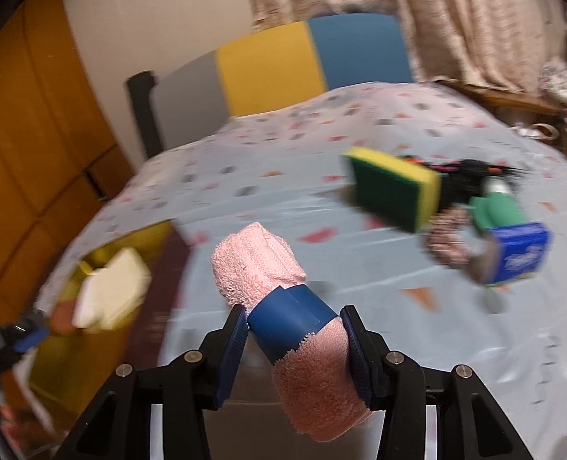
Q: Estimate the distance between the camera and point (236,417).
A. 0.140 m
B. 0.294 m
A: A
Q: What depth does the camera see the patterned scrunchie at (448,244) at?
A. 0.194 m
B. 1.521 m
C. 0.385 m
D. 0.766 m
A: A
Q: How far does point (476,275) lie from the point of view of this shot?
A. 0.108 m
B. 0.171 m
A: B
